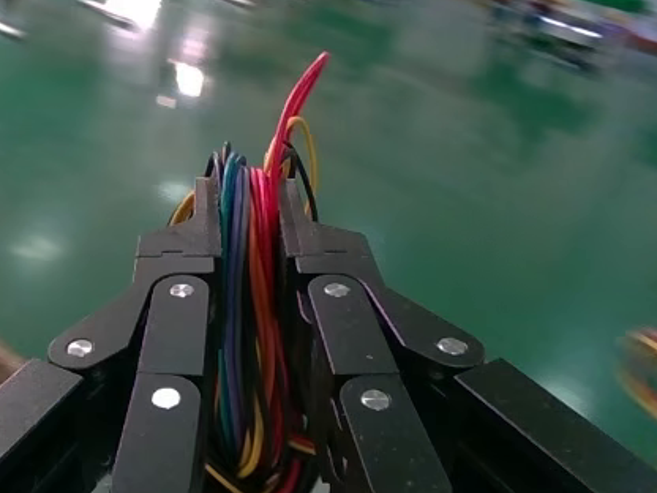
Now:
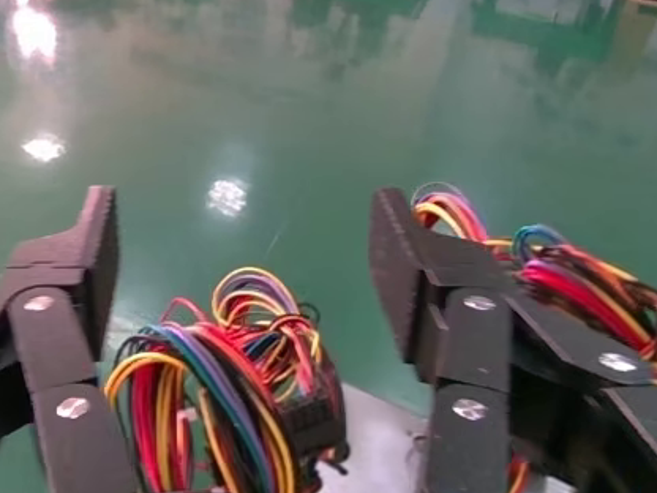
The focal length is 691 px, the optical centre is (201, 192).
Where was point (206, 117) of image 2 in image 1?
[354, 196]
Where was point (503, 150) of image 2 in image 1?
out of view
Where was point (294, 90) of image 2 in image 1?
[444, 186]
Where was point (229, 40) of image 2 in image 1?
[387, 125]
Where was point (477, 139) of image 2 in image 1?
[631, 272]
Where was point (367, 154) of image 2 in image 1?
[510, 264]
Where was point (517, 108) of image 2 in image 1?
out of view
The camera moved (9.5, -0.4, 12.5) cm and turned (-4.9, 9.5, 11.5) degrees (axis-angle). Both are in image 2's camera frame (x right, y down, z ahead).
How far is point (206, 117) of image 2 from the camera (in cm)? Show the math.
Same point in image 1: (354, 196)
Lens distortion: small
With the camera's turn undone = (354, 196) rotated by (4.9, -9.5, -11.5) degrees = (230, 119)
Disparity in x = 230 - 206 = 24 px
Pixels from centre = 230 - 201 = 29 px
Depth = (focal length * move right - pixels from centre * move ahead) / disparity = (691 * 9.5 - 29 * 12.5) / 24 = (6564.5 - 362.5) / 24 = 6202 / 24 = 258.4 cm
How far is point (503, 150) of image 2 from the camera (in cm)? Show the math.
Same point in image 1: out of view, so can't triangulate
Estimated depth ≈ 261.3 cm
